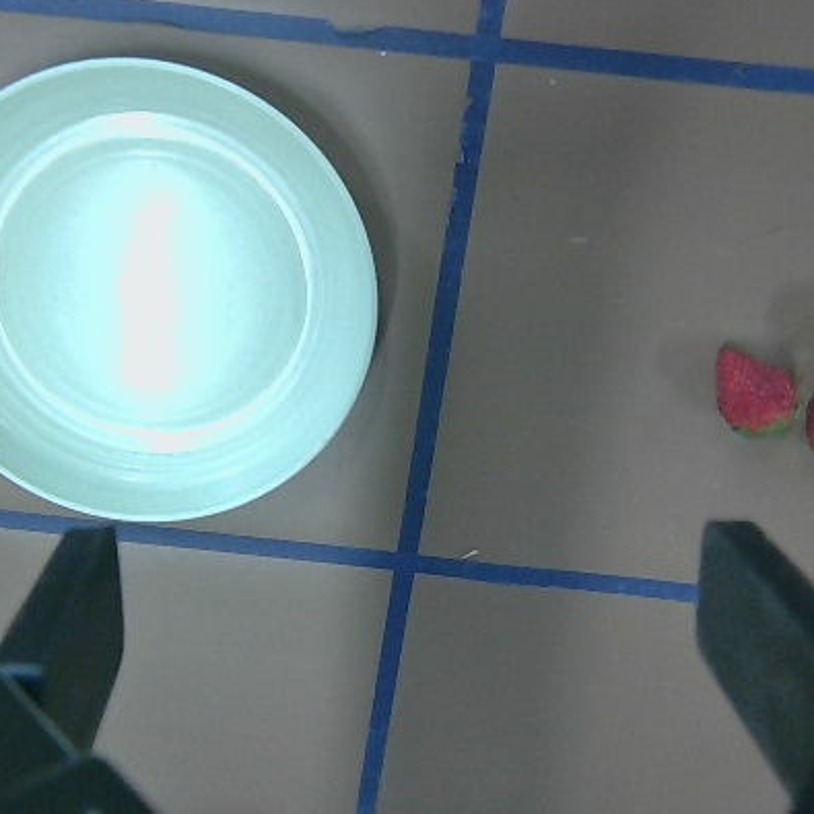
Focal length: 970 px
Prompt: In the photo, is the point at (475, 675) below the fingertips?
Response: Yes.

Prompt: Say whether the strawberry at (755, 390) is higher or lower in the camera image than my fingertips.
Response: Higher.

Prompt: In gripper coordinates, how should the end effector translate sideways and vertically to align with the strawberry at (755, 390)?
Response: Right by 0.155 meters, down by 0.041 meters.

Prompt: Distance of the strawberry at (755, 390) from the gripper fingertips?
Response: 0.289 meters.

